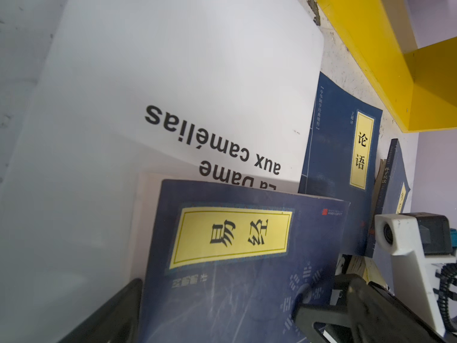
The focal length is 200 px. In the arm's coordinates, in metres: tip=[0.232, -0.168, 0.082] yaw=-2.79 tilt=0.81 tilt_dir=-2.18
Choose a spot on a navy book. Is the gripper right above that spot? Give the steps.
Navy book: at (394, 189)
Spot straight below the gripper: (214, 270)
Error right in the picture ≈ 0.316 m
Error up in the picture ≈ 0.023 m
Picture right, in the arm's axes = (cos(yaw), sin(yaw)) = (cos(-2.79), sin(-2.79)) = (-0.939, -0.344)
Picture up, in the arm's axes = (-sin(yaw), cos(yaw)) = (0.344, -0.939)
Move = error right × picture right + error up × picture up = 0.316 × (-0.939, -0.344) + 0.023 × (0.344, -0.939) = (-0.289, -0.130) m
New position = tip + move = (0.232, -0.168) + (-0.289, -0.130) = (-0.057, -0.298) m
Distance to move = √((-0.289)² + (-0.130)²) = 0.317 m
Lined up (within 0.02 m)? 0.317 ≥ 0.02, so no
